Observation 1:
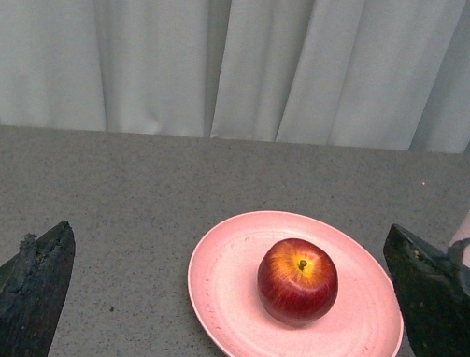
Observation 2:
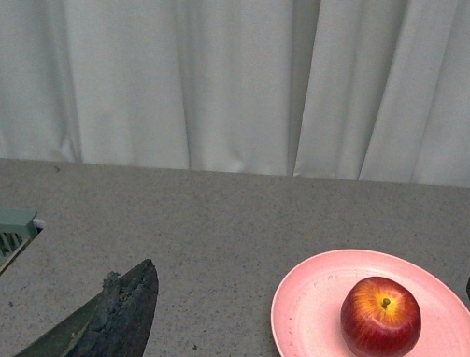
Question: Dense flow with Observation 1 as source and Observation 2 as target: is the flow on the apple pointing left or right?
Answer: right

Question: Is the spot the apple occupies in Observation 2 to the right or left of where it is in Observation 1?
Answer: right

